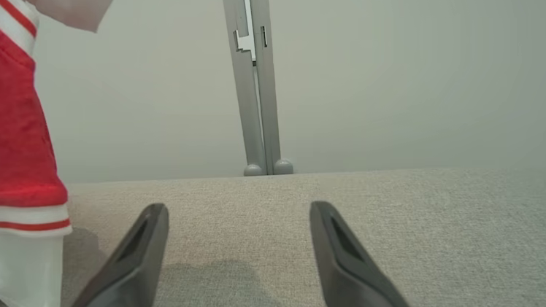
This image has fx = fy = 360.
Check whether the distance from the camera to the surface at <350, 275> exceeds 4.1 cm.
yep
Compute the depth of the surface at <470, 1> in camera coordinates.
Maybe 55.2 cm.
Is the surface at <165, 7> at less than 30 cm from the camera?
nope
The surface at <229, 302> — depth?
Roughly 23.8 cm.
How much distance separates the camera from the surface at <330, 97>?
The camera is 64.1 cm from the surface at <330, 97>.
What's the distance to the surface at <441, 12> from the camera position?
It's 56.3 cm away.
